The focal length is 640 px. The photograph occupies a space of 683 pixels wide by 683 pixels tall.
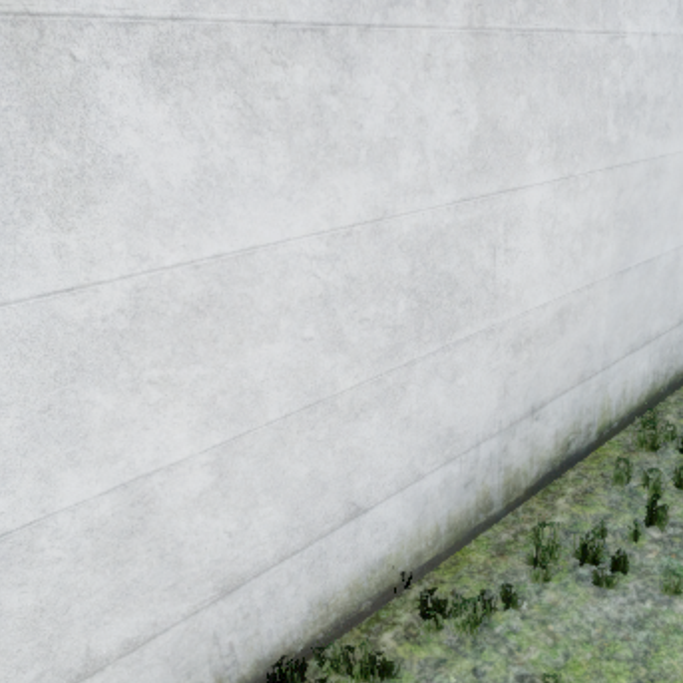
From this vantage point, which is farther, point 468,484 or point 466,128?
point 468,484

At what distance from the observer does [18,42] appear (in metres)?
3.66

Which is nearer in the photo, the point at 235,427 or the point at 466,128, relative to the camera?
the point at 235,427

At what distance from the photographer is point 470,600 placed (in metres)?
5.86

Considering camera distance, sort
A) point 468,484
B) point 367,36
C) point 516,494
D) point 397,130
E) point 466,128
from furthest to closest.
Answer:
point 516,494, point 468,484, point 466,128, point 397,130, point 367,36

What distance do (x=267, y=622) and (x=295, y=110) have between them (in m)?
4.15

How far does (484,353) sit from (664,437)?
4.06m

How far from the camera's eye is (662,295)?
8876 mm

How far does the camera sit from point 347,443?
5.66 meters

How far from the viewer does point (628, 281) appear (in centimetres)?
813

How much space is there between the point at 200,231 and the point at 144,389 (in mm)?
1089

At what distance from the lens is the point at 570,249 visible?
7110mm

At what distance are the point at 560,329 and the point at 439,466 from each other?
2328mm

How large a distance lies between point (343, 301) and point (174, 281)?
1395mm

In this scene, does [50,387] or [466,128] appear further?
[466,128]

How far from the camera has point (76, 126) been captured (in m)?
3.88

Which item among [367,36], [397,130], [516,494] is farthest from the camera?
[516,494]

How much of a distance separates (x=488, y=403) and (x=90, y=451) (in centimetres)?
407

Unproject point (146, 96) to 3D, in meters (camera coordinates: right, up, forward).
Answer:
(-1.07, 1.38, 4.06)

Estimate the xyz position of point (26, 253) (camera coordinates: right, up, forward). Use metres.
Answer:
(-1.66, 0.45, 3.87)

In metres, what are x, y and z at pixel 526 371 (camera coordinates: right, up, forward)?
(2.17, -0.36, 7.14)

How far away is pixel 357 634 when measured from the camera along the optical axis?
6212 mm

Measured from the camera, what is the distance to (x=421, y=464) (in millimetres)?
6354
